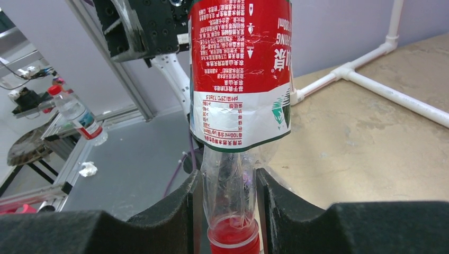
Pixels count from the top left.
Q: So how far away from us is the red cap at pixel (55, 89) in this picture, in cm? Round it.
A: about 67 cm
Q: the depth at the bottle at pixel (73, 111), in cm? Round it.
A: about 72 cm
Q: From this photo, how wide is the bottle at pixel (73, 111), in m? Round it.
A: about 0.06 m
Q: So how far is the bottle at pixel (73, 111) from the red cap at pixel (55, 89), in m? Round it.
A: about 0.08 m
